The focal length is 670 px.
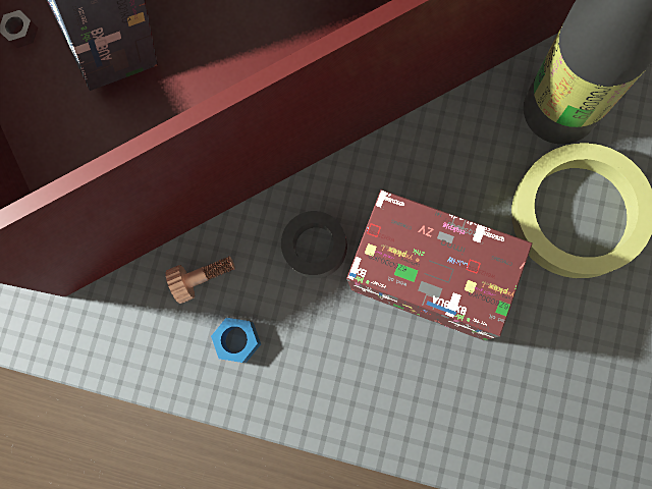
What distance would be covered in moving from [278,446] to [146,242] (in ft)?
2.36

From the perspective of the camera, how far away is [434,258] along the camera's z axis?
0.46 metres

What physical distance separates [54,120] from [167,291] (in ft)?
0.60

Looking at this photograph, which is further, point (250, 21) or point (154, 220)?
point (250, 21)

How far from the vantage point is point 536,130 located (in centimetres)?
53.9

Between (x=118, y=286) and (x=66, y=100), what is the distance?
17.1 centimetres

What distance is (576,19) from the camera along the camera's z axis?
0.41 meters

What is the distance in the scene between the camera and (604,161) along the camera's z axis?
0.51m

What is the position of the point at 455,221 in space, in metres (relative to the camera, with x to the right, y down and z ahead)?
(0.088, -0.016, 0.459)

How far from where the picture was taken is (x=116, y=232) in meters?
0.48

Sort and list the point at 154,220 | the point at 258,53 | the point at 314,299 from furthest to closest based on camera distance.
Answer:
1. the point at 258,53
2. the point at 314,299
3. the point at 154,220

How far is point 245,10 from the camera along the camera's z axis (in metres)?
0.58

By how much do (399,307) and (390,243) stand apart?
0.07 meters

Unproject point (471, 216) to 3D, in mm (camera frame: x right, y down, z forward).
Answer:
(116, -22, 538)

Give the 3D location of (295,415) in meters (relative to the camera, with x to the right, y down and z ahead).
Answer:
(-0.023, 0.132, 0.523)

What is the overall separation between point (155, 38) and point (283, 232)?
0.21 metres

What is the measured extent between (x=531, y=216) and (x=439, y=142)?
0.10m

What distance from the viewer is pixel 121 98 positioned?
57.9cm

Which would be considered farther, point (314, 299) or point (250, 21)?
point (250, 21)

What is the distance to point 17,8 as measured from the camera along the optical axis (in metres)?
0.60

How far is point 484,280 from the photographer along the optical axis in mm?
450

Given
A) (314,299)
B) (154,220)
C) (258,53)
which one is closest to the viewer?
(154,220)

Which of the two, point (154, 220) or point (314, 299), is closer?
point (154, 220)
